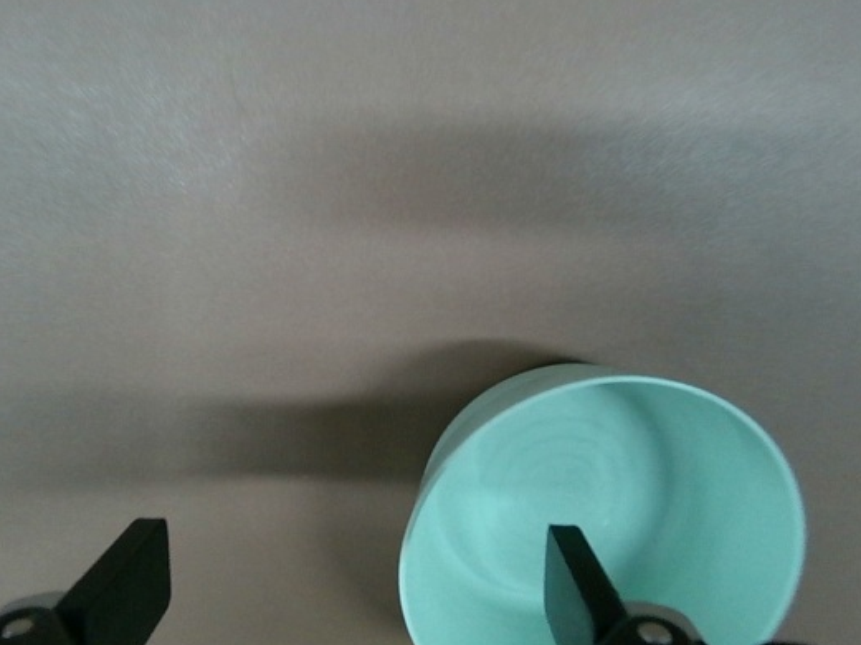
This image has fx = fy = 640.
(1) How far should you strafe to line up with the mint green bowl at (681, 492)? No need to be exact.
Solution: Right: 11 cm
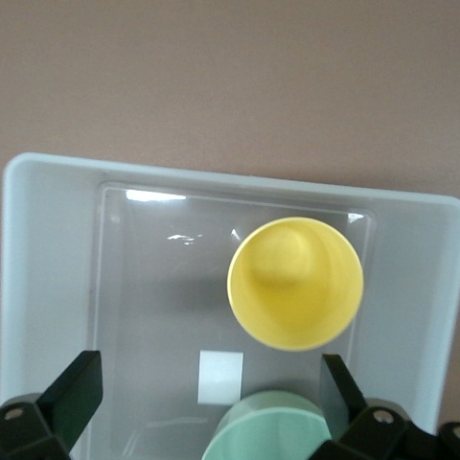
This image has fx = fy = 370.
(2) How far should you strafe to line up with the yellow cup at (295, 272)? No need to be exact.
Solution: Right: 6 cm
